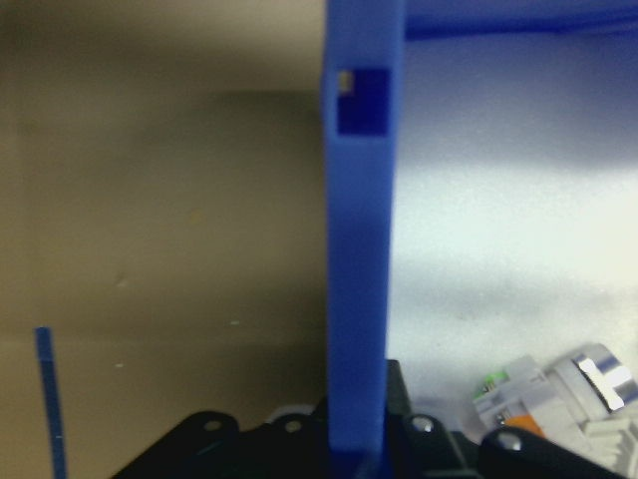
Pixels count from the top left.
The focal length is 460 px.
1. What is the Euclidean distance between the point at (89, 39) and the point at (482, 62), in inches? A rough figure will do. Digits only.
7
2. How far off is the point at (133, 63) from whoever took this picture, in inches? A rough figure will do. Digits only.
9
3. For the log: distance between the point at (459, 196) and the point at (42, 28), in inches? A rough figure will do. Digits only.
9
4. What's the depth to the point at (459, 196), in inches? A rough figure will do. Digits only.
9
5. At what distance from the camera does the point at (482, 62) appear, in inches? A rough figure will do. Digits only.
8
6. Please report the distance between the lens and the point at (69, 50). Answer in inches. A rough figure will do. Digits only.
9
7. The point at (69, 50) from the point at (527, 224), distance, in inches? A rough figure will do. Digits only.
10
